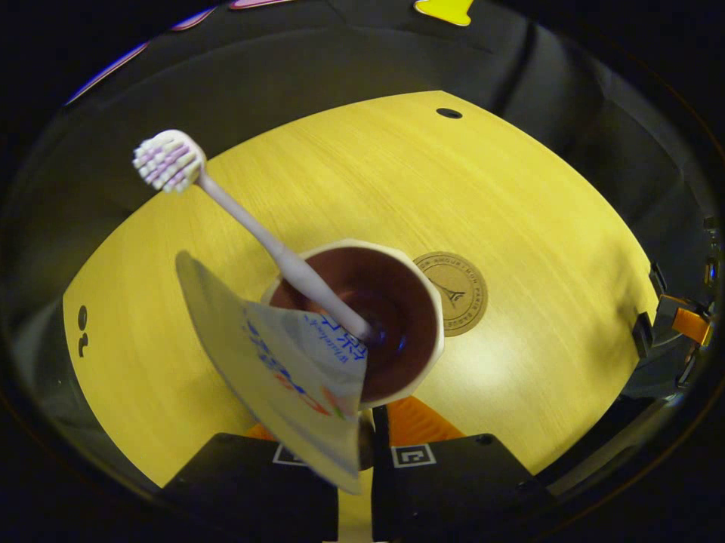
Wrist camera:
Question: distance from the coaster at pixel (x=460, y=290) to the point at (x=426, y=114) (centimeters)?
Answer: 38.7

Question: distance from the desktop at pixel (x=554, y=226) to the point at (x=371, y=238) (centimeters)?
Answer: 26.8

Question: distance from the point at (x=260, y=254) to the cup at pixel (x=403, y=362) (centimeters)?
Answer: 20.0

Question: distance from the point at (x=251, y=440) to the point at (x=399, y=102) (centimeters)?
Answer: 56.9

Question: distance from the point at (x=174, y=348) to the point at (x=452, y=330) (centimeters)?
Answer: 30.0

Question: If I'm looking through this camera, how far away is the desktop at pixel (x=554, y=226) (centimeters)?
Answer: 26.0

